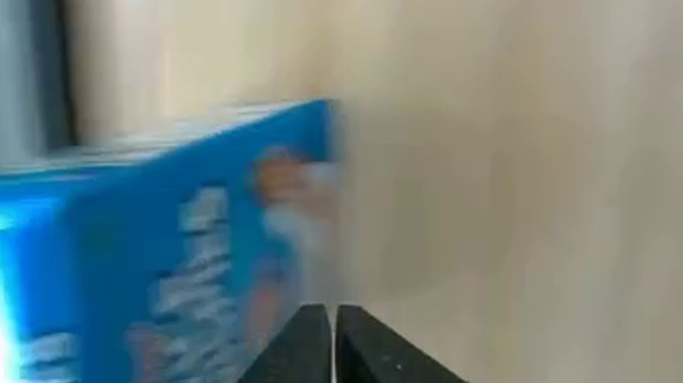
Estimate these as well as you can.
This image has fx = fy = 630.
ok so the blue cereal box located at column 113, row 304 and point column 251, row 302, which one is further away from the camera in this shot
Point column 251, row 302.
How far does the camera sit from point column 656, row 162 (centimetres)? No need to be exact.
17cm.
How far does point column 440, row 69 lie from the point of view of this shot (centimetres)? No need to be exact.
19cm.
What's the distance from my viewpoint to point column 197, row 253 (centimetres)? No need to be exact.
14cm.
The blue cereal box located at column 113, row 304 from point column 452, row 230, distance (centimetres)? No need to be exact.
11cm.
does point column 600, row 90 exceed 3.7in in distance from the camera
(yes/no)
Yes.
